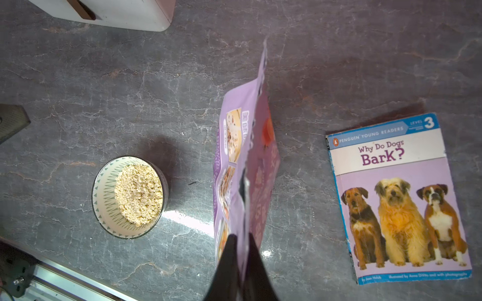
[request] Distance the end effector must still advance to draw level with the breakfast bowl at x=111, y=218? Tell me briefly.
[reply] About 0.128 m, forward only.
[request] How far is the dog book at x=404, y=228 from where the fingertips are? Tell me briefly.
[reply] The gap is 0.311 m.
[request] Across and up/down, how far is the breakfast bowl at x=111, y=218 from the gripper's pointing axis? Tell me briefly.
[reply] The gripper should go 0.202 m left and 0.126 m down.
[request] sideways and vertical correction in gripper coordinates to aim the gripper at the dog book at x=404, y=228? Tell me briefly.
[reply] Go 0.254 m right and 0.132 m down.
